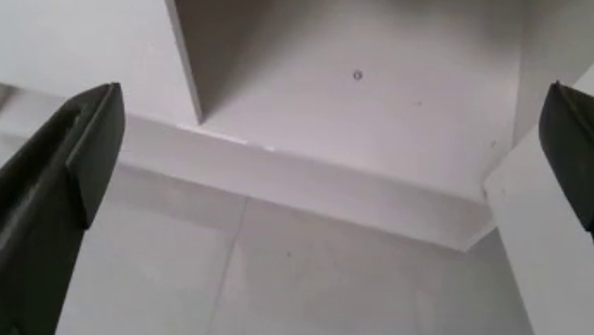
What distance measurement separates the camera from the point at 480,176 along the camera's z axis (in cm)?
44.6

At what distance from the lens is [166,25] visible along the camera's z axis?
0.333 metres

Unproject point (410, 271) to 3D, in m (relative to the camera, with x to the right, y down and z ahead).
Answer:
(0.113, 0.105, 0.579)

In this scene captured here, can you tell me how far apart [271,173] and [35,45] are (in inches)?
10.48

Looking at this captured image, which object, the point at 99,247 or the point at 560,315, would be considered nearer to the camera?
the point at 560,315

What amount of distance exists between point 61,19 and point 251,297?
32.4cm

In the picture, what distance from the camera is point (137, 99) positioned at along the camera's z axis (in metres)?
0.440

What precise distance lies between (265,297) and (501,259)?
0.801 feet

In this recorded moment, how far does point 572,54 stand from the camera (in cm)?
37.8

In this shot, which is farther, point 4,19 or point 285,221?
point 285,221

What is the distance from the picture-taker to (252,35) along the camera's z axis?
49.1 cm

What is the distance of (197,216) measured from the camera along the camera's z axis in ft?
1.957

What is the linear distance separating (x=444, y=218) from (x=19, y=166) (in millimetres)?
519

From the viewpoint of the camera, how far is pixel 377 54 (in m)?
0.482

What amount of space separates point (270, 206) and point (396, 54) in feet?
0.706

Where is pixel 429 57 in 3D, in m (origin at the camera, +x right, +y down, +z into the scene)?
(0.112, -0.094, 0.480)

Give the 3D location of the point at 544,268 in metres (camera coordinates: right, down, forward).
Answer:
(0.163, 0.066, 0.377)

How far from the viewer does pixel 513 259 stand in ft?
1.362

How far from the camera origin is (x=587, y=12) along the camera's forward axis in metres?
0.365

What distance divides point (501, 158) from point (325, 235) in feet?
0.687

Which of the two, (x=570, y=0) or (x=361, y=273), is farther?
(x=361, y=273)
